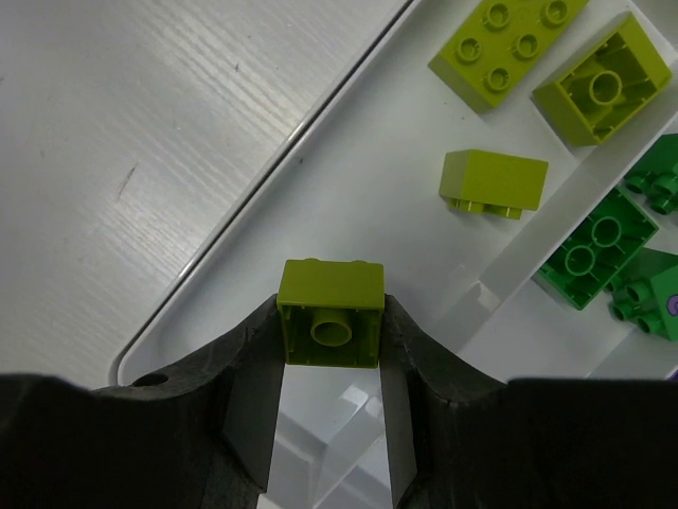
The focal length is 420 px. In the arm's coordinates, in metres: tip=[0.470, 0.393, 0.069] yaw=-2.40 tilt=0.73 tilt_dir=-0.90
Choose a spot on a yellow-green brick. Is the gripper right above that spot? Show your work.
Yellow-green brick: pixel (331, 327)
Going straight down, the gripper lands at: (332, 303)
Error right in the image ≈ -0.001 m
Error up in the image ≈ -0.004 m
Image right, in the arm's axes = (cos(yaw), sin(yaw)) = (cos(-2.40), sin(-2.40)) = (-0.737, -0.675)
Image up, in the arm's axes = (-sin(yaw), cos(yaw)) = (0.675, -0.737)
Move = error right · image right + error up · image up = -0.001 · (-0.737, -0.675) + (-0.004) · (0.675, -0.737) = (-0.002, 0.004) m
Goal = tip + move = (0.470, 0.393) + (-0.002, 0.004) = (0.468, 0.397) m
Distance to move = √((-0.002)² + 0.004²) = 0.004 m
Lined up (within 0.02 m)? 0.004 < 0.02, so yes
